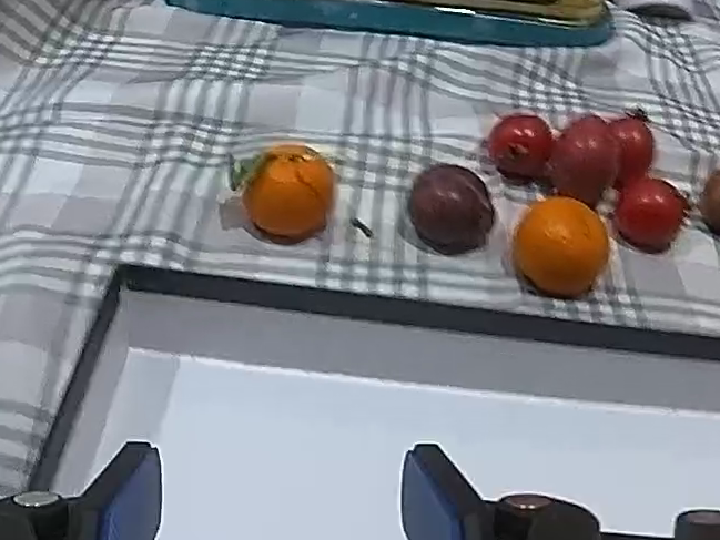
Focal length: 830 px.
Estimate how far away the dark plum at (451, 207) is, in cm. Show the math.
Physical span ≈ 3.8 cm
Opposite edges: (410, 222), (490, 195)
Span in the image = √((490 − 410)² + (222 − 195)²) = 84 px
Depth = focal length × physical span ÷ span in the image = 830 × 3.8 ÷ 84 = 37.5 cm
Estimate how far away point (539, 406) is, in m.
0.313
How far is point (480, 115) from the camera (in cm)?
45.6
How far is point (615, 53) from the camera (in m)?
0.505
